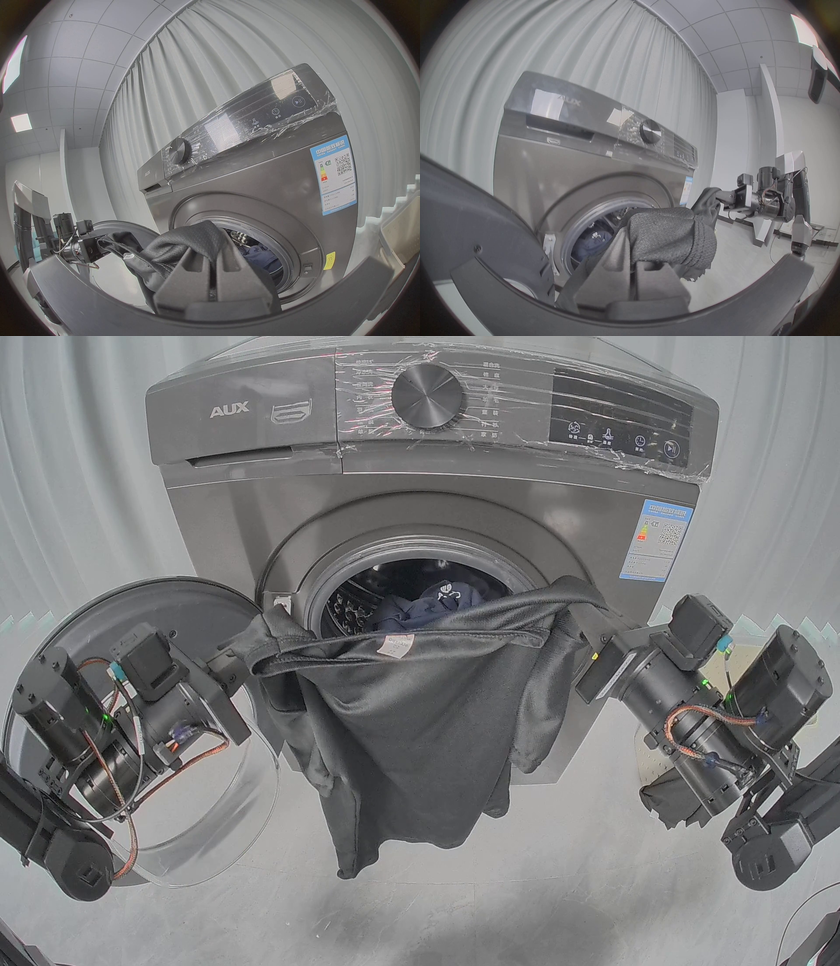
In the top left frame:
Looking at this photo, what's the depth of the point at 134,149?
A) 1971 millimetres
B) 913 millimetres
C) 1341 millimetres
=> C
Camera-to-point at 285,186 range?
A) 598 millimetres
B) 1169 millimetres
C) 157 millimetres
D) 306 millimetres
=> C
From where the camera stands, is the point at 192,75 or the point at 135,178 closer?
A) the point at 192,75
B) the point at 135,178
=> A
What's the camera depth reading for the point at 170,165?
A) 275 millimetres
B) 194 millimetres
=> A
Is the point at 288,79 at a shallower depth than the point at 184,186?
A) No
B) Yes
=> B
Distance from the point at 288,79 to the point at 285,186?
A) 170 millimetres
B) 78 millimetres
C) 115 millimetres
D) 252 millimetres
=> A
